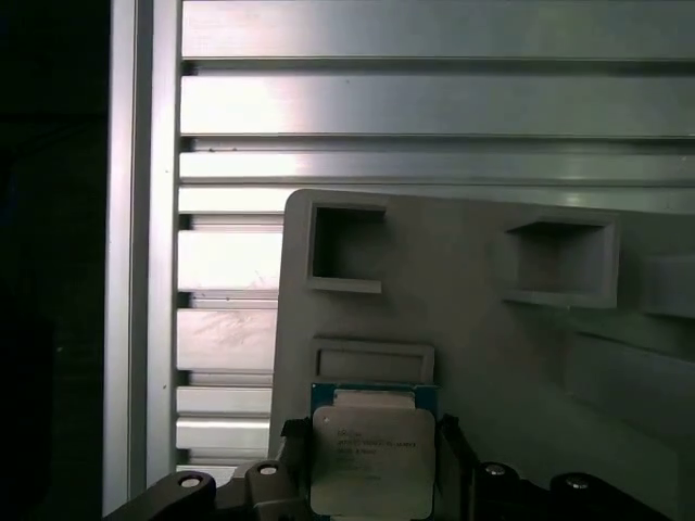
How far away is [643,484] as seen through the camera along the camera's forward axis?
20.7cm

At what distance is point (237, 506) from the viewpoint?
0.332ft

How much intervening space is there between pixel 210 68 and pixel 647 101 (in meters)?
0.224

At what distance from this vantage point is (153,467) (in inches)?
8.55

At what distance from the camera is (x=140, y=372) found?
8.60 inches

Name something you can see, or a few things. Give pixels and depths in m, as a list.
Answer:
- grey fixture plate (489,347): 0.209 m
- cpu (368,470): 0.146 m

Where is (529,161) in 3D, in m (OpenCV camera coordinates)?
(0.093, -0.052, 0.217)

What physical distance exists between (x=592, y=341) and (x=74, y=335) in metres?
1.172

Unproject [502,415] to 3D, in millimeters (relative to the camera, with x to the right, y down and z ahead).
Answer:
(76, 73, 208)

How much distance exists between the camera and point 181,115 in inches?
8.67

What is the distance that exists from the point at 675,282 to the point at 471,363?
4.15 inches

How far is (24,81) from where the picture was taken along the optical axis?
104.4 cm

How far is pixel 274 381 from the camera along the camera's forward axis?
0.694 ft

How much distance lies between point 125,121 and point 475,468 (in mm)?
222

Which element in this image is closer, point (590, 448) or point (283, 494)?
point (283, 494)

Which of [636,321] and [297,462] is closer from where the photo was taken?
[297,462]

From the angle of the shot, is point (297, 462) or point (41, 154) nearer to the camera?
point (297, 462)

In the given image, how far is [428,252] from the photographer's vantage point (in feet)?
0.690
